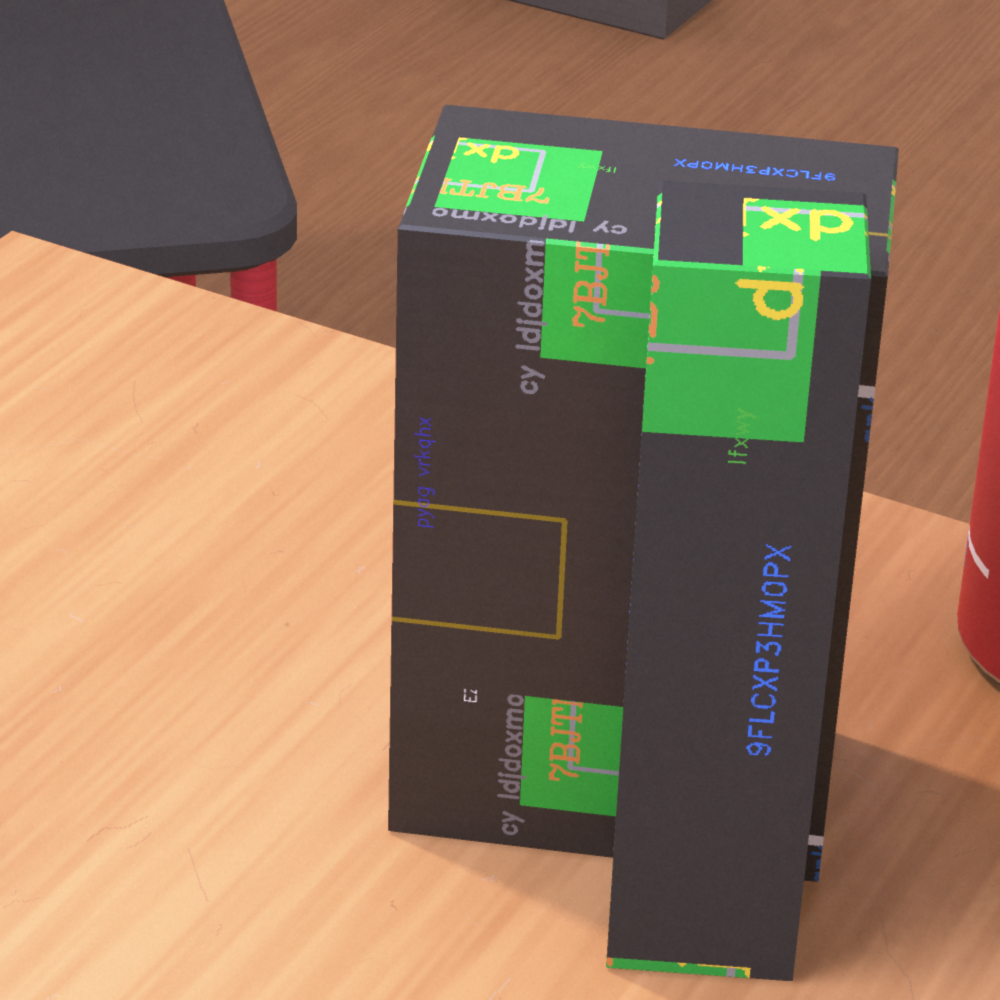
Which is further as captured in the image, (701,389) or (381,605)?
(381,605)

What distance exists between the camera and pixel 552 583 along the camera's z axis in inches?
27.61

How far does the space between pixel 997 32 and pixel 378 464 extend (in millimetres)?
2418

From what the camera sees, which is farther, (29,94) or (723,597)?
(29,94)

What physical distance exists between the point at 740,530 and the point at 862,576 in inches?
8.33

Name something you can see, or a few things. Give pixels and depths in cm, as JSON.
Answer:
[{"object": "box", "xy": [734, 571], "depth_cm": 64.7}]

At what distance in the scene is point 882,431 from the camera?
2529mm

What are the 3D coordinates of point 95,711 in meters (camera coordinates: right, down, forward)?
(-0.102, 0.054, 0.785)

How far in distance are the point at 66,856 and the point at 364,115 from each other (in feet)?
7.525

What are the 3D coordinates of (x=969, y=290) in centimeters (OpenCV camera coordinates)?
(41.4, -18.5, 273.2)

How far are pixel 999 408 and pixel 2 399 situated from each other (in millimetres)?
303

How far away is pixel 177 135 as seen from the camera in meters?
1.915

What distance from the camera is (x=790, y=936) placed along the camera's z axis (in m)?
0.700

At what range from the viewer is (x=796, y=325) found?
0.614 meters

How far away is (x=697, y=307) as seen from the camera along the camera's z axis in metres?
0.613

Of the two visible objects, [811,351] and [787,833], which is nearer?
[811,351]

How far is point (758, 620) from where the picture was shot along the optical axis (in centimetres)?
65.3

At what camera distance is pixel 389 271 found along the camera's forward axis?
2727 millimetres
